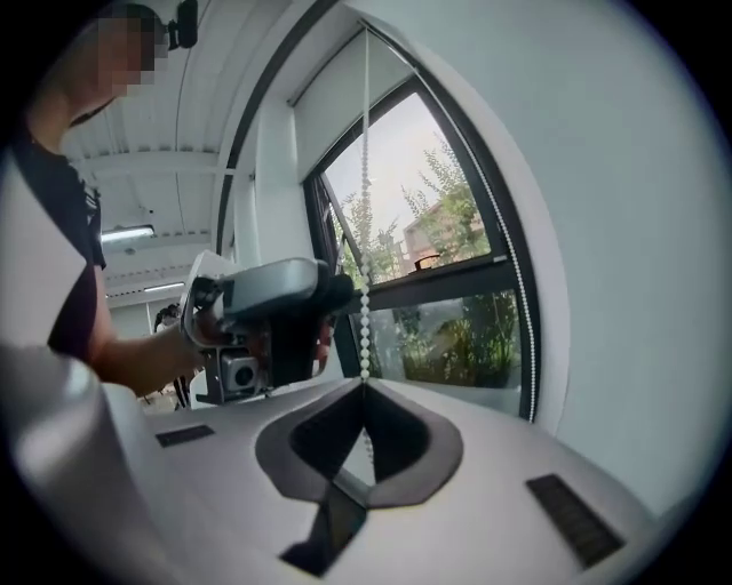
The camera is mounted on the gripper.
[request] What's the 3D distance point <436, 271> to point <379, 178> (centimeters)?
[reply] 54.2 cm.
[request] What's the distance from my viewpoint to point <263, 198> (centimeters)?
[reply] 64.3 cm.
[request] From this vantage point, how far off is point <357, 304> (centimeters)?
[reply] 71.9 cm.
[request] Estimate the distance between the camera and point <382, 170>. Answer in centimeters.
[reply] 67.8 cm.
[request] farther from camera: point <272, 299> than point <271, 163>?
[reply] No.
[request] Looking at this photo, is point <436, 271> or point <379, 178> farther from where the picture was taken?
[reply] Point <379, 178>.
[request] How far does point <272, 299> sit from point <382, 170> (centimeters)?
[reply] 82.0 cm.
